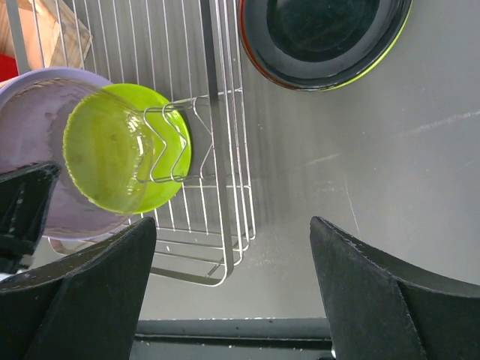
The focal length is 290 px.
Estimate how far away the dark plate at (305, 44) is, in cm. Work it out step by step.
True size ≈ 13.9 cm
Opposite edges: (244, 45), (392, 45)
Size in the image = 392 - 244 = 148 px
Depth = focal length × true size / size in the image = 290 × 13.9 / 148 = 27.2 cm
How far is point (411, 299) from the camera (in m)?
0.063
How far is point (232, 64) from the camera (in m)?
0.350
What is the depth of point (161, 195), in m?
0.365
